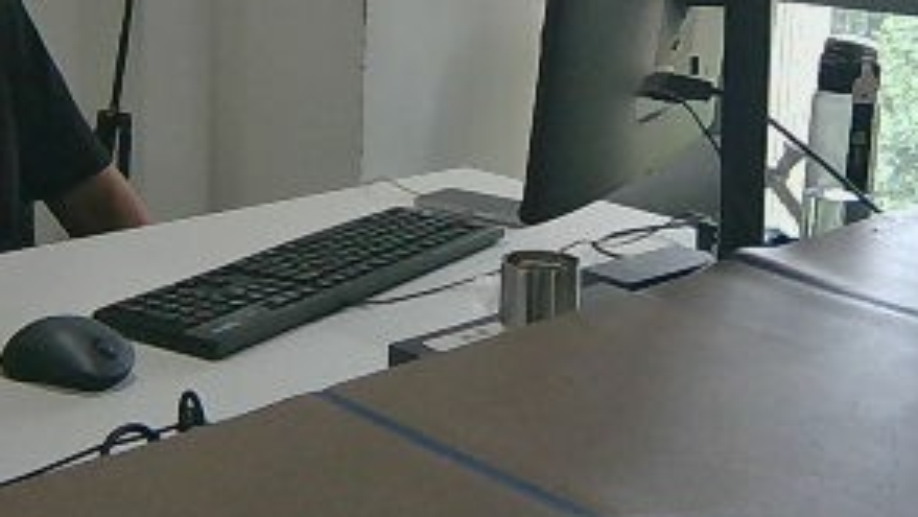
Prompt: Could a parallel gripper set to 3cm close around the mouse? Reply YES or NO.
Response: NO

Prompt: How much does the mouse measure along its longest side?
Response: 9cm

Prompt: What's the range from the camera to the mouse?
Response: 110cm

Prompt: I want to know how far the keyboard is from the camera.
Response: 125cm

